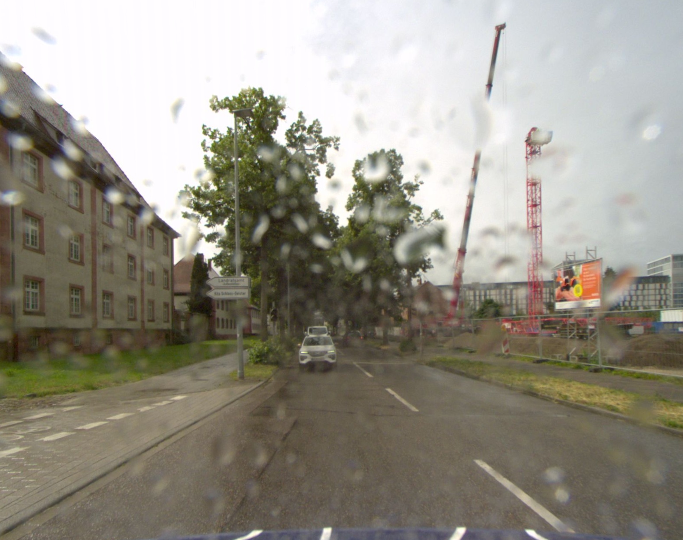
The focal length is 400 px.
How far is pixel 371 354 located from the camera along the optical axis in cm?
2608

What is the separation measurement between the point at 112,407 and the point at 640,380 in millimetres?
14280

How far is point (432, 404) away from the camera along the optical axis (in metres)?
8.69

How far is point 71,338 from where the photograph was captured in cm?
2262

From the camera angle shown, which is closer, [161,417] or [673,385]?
[161,417]

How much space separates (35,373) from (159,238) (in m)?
26.4

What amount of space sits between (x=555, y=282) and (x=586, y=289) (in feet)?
6.92

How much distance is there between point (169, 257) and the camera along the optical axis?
39.8m

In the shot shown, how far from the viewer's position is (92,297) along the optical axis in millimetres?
25236

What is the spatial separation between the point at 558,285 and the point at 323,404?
1595cm

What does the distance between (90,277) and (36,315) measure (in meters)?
5.81

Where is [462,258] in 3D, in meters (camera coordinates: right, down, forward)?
(23.19, -1.89, 78.56)

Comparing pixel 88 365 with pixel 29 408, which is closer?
pixel 29 408

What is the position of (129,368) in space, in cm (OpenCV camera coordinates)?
(-837, 387, 1490)

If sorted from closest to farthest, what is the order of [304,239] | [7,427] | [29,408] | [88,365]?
[7,427], [29,408], [88,365], [304,239]

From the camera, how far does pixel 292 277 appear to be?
40.0 meters

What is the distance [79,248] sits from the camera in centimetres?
2469

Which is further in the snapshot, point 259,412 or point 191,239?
point 191,239

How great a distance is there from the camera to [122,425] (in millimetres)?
6535

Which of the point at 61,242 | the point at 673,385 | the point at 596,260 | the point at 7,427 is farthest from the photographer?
the point at 61,242

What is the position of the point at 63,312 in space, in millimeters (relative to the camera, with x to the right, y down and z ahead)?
(-16101, 2431, 22187)

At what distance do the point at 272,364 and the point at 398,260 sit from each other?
13.1 m

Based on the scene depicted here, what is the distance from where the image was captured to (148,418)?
7.06m
